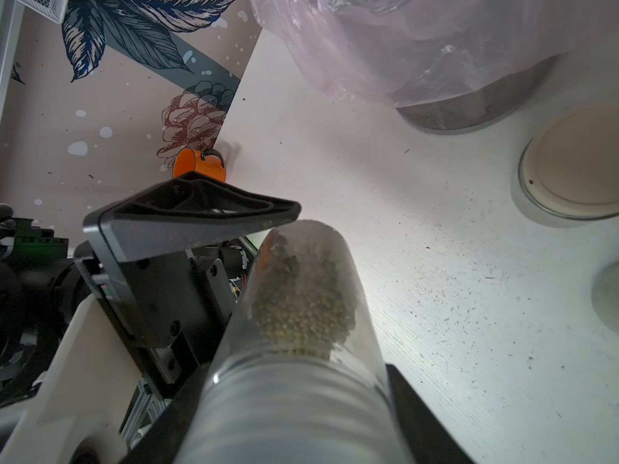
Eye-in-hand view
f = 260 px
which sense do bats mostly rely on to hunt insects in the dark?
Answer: Most insect-eating bats rely on hearing, using echolocation.
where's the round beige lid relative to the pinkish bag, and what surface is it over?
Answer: near the bag, over the white tabletop
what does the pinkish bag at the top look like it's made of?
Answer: It looks like thin, see-through plastic.
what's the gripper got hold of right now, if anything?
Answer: It seems to be holding a clear container with small pale grains or seeds inside.
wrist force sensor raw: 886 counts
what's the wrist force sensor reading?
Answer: 886 counts
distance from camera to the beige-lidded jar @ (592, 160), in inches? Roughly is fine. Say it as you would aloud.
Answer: Eight inches.
